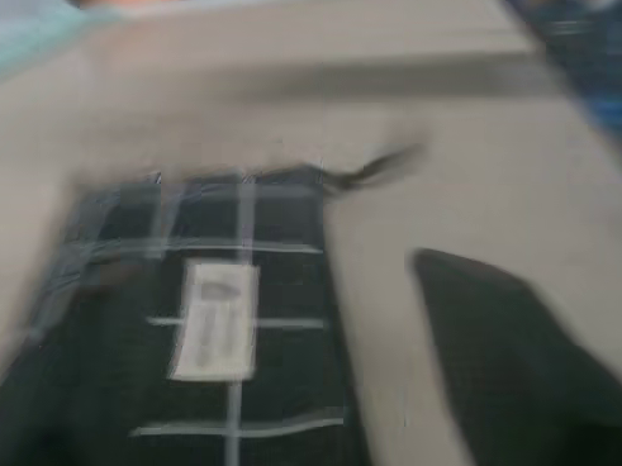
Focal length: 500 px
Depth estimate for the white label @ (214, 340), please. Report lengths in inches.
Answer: Depth: 6.8 inches.
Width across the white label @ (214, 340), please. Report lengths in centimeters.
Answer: It measures about 2.5 centimeters.
